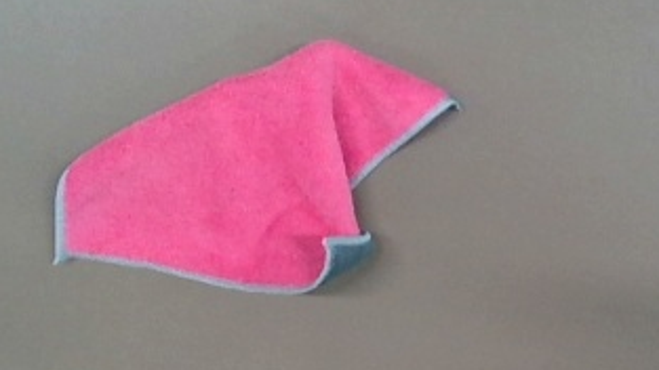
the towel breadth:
0.16 meters.
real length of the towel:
0.26 meters.
